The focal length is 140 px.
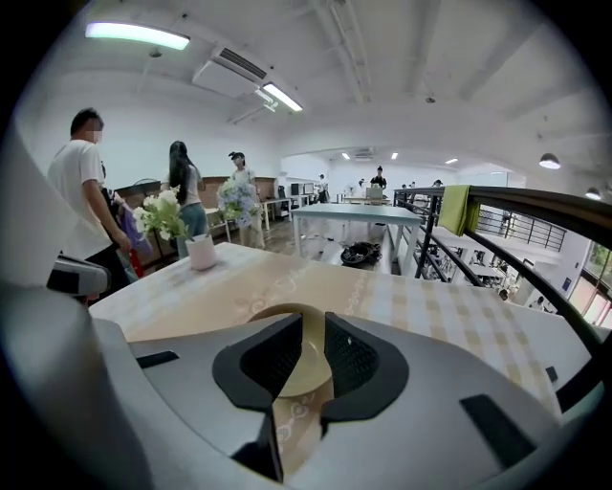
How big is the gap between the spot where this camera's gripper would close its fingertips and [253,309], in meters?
0.187

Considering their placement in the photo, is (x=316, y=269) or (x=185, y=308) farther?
(x=316, y=269)

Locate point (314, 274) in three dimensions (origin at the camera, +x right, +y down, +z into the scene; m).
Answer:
(0.003, 0.075, 0.358)

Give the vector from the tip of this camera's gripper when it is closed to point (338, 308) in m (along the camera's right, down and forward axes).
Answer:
(0.054, 0.063, 0.140)

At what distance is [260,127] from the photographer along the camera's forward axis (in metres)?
3.223

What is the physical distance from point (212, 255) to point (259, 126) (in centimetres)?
445.0

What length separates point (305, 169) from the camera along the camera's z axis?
5255 mm

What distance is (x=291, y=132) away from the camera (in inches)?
142.99

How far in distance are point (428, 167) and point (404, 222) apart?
14.828ft

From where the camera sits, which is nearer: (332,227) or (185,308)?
(185,308)

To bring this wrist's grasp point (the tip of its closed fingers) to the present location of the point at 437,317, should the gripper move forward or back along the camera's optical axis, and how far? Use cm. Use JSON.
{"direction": "forward", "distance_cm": 9.1}

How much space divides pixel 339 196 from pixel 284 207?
7.151 feet

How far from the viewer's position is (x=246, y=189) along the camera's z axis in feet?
1.161

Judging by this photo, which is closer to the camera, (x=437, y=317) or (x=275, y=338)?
(x=275, y=338)

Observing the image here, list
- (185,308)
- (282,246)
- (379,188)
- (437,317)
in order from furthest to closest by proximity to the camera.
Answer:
(379,188)
(282,246)
(185,308)
(437,317)

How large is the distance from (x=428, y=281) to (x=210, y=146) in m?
3.778

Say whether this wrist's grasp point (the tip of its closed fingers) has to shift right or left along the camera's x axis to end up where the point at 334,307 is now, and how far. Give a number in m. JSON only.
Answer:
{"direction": "right", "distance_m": 0.046}

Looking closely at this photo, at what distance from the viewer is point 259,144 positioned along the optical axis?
11.077 ft

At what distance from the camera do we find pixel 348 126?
302.2cm

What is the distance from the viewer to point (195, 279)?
0.325 metres

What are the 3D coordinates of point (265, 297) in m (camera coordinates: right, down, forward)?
(-0.098, 0.109, 0.280)

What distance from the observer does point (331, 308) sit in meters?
0.247

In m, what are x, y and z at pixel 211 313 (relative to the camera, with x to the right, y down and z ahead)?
(-0.193, 0.132, 0.228)

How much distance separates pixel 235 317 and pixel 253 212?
0.847 ft

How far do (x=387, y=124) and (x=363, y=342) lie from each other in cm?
426.1

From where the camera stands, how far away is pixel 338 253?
2.211 m

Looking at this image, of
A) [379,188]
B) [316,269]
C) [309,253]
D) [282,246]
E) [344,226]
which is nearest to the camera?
[316,269]
